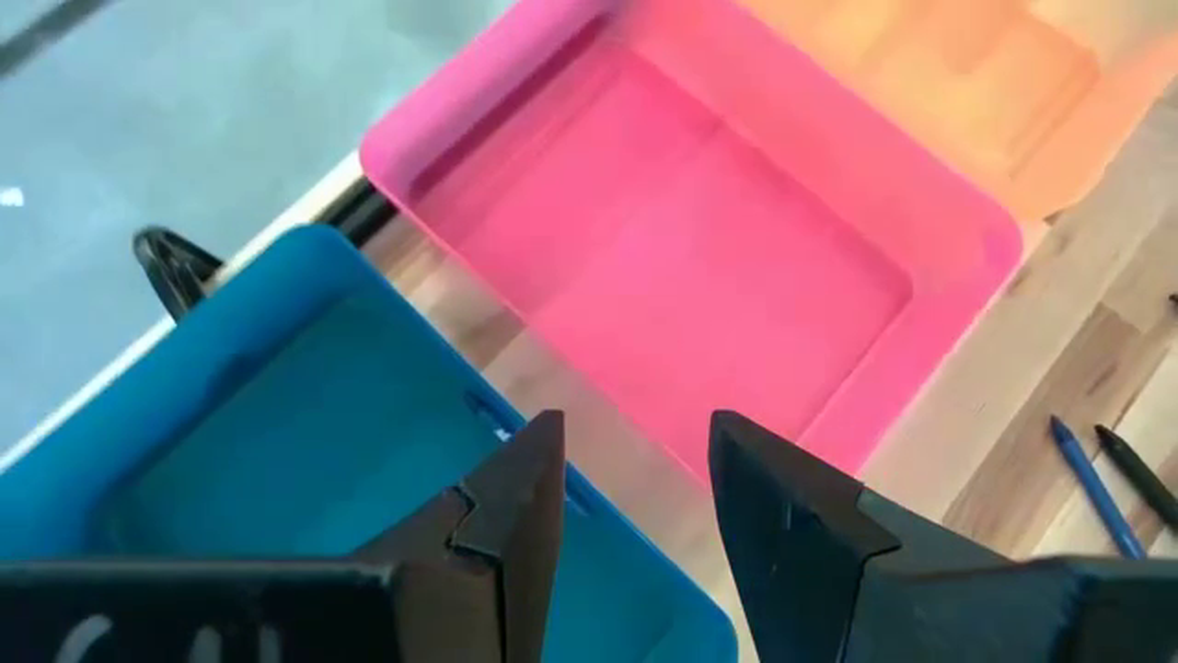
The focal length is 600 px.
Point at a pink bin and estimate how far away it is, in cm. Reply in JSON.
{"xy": [729, 240], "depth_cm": 33.1}
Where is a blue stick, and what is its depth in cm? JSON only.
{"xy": [1118, 527], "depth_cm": 29.9}
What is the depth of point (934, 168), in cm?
27.6
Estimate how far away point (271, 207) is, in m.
1.23
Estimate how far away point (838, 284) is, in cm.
32.7
